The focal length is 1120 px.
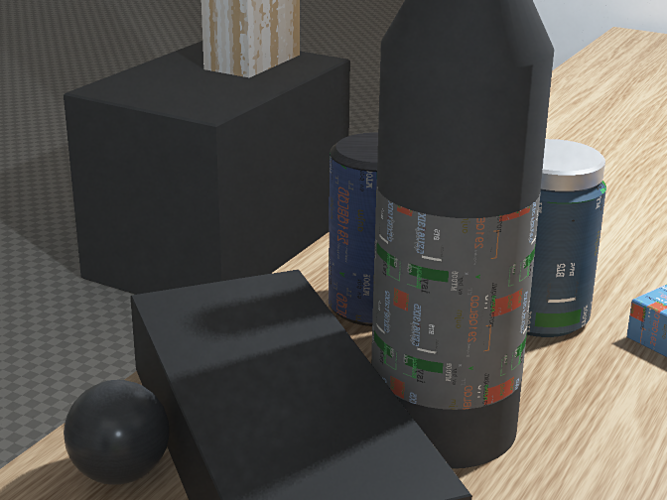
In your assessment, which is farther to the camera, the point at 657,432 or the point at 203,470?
the point at 657,432

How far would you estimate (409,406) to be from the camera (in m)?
0.62

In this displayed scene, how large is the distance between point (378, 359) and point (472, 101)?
16.9cm

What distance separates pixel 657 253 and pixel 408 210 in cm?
38.4

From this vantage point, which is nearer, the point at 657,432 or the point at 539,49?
the point at 539,49

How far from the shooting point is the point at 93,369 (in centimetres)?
201.8

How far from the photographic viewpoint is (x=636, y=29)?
5.087 ft

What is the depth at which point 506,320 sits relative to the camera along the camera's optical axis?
60.2 centimetres

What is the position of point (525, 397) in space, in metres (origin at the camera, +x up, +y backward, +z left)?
(-0.092, -0.701, -0.120)

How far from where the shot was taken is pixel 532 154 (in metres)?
0.57

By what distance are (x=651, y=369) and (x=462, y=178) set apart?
25.4cm

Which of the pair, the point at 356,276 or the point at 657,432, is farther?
the point at 356,276

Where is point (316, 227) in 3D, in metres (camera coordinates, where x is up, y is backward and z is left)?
(0.049, -2.435, 0.038)

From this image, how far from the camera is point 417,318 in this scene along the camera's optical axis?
598 mm

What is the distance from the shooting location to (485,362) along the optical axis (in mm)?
606

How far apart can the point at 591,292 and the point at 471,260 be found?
0.710 ft

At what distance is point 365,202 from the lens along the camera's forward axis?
2.416 ft
